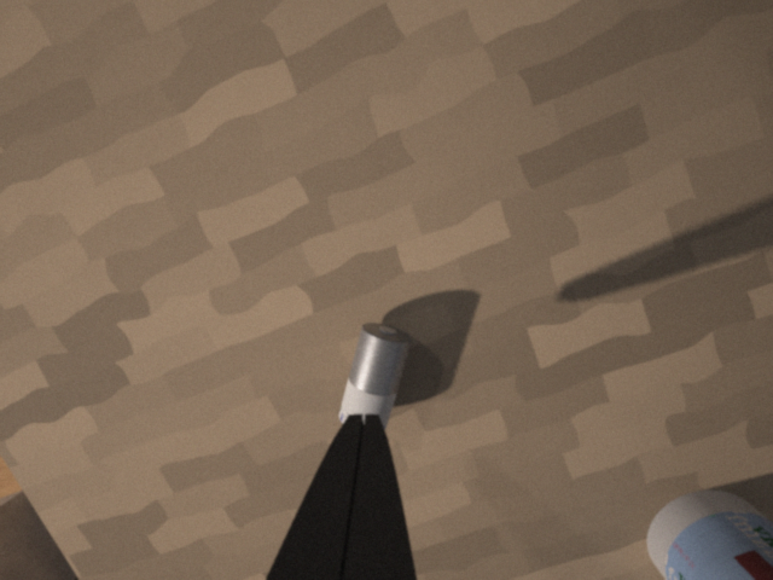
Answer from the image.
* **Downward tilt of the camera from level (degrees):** 79 deg
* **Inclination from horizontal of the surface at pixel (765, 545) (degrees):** 90 deg
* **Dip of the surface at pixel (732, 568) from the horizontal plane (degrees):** 90 deg
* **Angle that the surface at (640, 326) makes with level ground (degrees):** 0 deg
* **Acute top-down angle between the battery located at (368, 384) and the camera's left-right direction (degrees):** 75 deg
